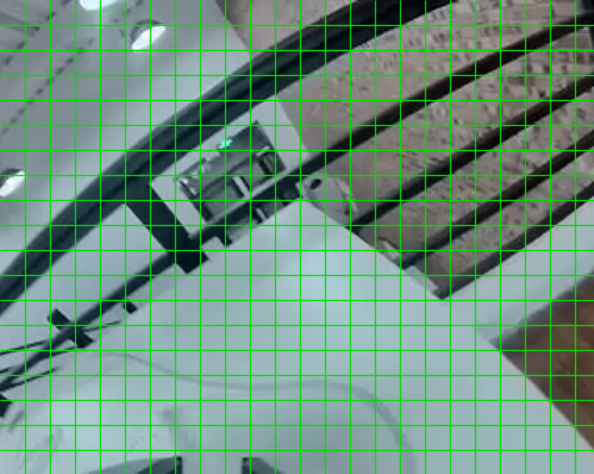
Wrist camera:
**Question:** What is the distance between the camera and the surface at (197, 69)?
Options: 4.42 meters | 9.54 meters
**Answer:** 4.42 meters

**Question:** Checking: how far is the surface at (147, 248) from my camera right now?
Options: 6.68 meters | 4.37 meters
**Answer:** 4.37 meters

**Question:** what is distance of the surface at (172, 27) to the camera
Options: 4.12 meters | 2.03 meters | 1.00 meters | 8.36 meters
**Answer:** 4.12 meters

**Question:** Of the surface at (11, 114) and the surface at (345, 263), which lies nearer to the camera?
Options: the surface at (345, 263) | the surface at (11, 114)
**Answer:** the surface at (345, 263)

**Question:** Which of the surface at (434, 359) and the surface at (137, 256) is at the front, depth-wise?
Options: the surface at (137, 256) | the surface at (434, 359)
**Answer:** the surface at (434, 359)

